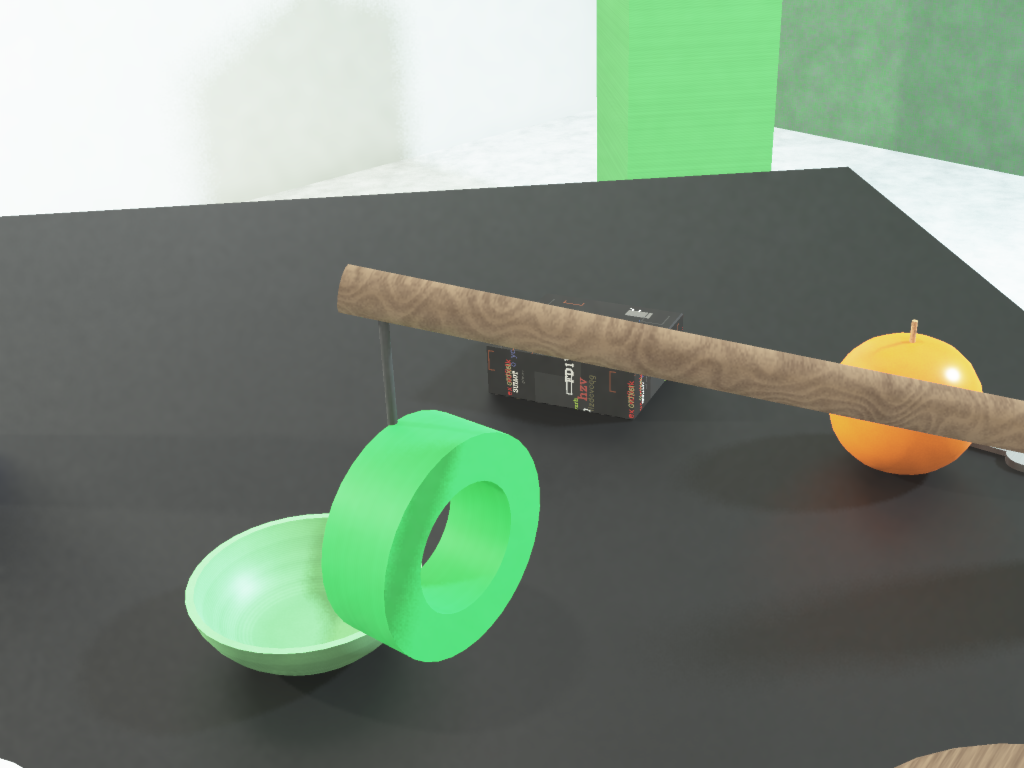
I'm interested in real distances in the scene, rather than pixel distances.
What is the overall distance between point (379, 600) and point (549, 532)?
26.3 centimetres

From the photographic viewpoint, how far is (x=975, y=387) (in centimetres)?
51.5

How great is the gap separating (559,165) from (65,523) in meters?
2.85

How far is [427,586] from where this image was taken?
0.28 metres

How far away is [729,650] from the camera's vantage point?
43.5 centimetres

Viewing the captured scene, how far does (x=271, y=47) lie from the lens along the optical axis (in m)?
3.00

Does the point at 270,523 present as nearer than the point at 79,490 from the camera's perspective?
Yes

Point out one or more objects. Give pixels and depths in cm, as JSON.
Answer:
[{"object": "bowl", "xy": [273, 601], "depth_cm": 46.4}]

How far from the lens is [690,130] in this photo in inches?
82.99

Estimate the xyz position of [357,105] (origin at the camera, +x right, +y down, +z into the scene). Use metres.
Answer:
(-0.425, -0.766, 3.228)

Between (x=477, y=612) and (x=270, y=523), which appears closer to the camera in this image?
(x=477, y=612)

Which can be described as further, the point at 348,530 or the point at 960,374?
the point at 960,374

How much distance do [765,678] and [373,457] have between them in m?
0.22

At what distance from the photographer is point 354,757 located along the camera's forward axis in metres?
0.39

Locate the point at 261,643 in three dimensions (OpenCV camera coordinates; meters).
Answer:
(-0.094, 0.098, 0.442)

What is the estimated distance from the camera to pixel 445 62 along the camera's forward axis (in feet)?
11.11

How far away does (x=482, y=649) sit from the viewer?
0.44m

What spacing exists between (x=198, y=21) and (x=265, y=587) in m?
2.65
